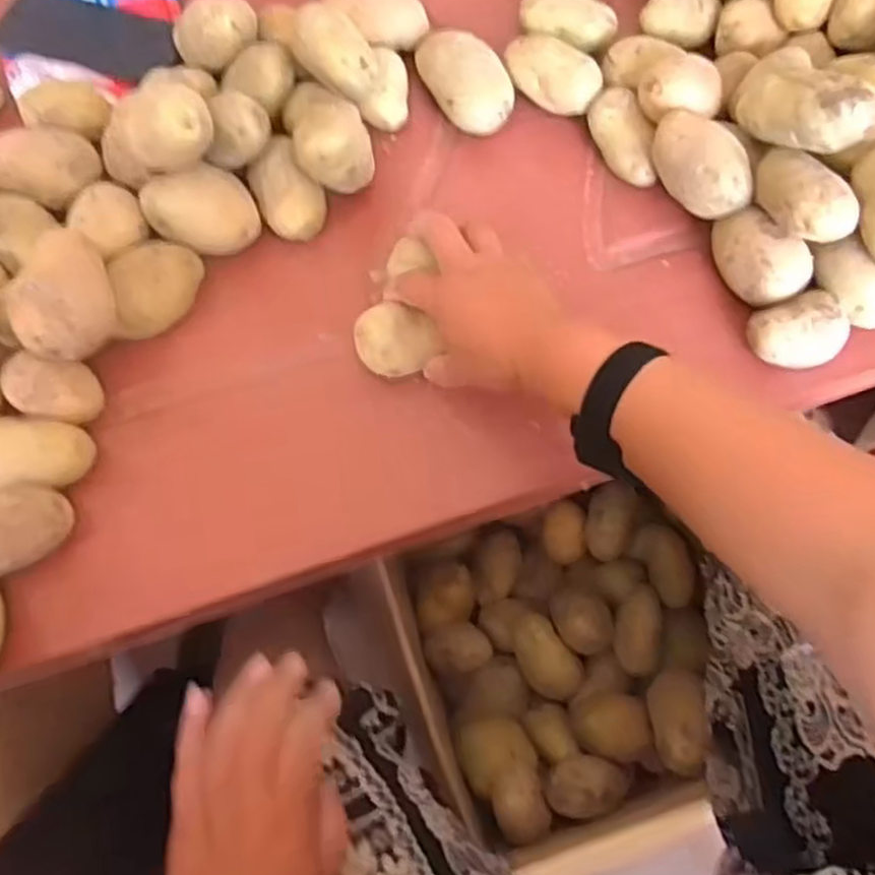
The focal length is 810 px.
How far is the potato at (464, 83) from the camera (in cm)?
65.6
